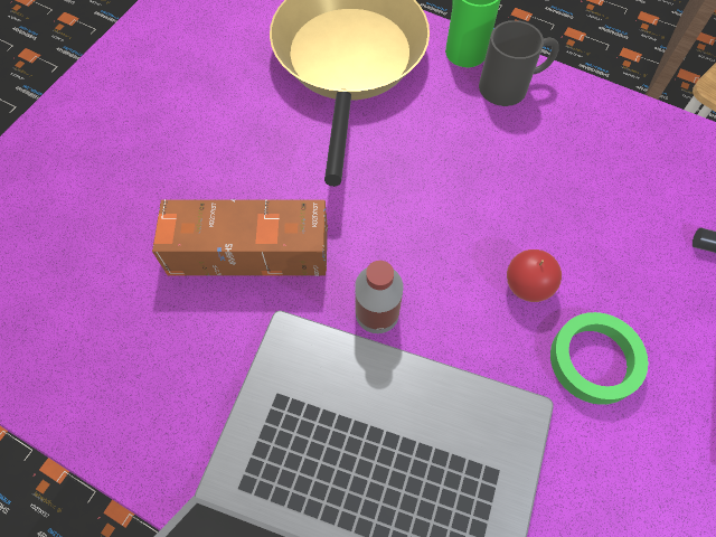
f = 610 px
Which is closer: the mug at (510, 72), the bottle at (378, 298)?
the bottle
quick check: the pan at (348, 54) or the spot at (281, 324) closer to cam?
the spot at (281, 324)
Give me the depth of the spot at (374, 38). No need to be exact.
38 inches
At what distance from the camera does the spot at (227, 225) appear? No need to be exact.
29 inches
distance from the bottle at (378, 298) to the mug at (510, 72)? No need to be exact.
16 inches
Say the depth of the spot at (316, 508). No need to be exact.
26 inches
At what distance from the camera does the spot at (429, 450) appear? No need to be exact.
27 inches
